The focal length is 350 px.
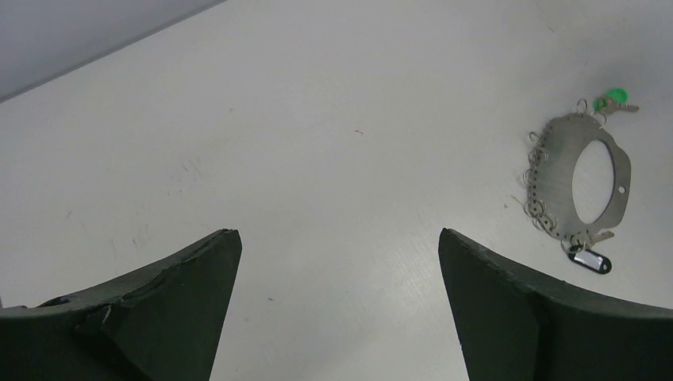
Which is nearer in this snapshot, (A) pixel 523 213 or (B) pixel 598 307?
(B) pixel 598 307

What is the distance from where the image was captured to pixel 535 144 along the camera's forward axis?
1.439 ft

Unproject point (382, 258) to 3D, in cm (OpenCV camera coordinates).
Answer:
(4.9, 7.8, 41.3)

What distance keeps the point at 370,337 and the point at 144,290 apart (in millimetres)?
349

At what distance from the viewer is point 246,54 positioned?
50.4 centimetres

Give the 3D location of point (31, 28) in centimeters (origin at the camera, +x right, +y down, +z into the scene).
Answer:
(-42.0, -22.3, 46.1)

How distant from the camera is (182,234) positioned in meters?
0.44

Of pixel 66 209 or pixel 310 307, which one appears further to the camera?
pixel 66 209

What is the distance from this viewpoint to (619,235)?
0.40 m

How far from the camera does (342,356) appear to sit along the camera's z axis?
15.24 inches

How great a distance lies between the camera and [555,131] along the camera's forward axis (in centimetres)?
44.1

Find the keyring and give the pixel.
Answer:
[555, 170]

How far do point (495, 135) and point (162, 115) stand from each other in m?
0.46

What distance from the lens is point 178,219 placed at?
443 millimetres

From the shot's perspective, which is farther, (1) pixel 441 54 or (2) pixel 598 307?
(1) pixel 441 54

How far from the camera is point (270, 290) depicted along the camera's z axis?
412 mm

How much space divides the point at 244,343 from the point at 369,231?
196 millimetres

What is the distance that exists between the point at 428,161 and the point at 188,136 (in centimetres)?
32.6
